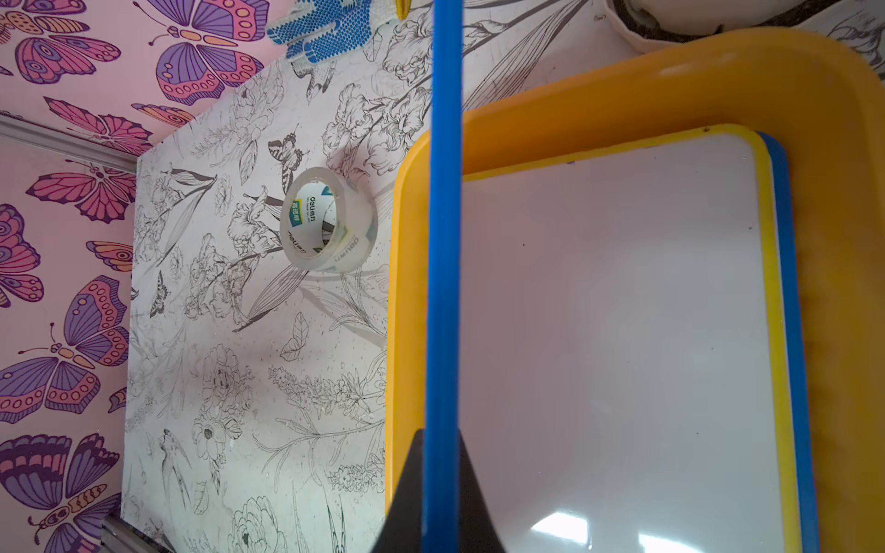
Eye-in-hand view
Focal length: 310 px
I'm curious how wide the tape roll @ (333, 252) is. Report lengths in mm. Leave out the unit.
110

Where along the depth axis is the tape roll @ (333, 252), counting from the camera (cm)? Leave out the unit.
31.1

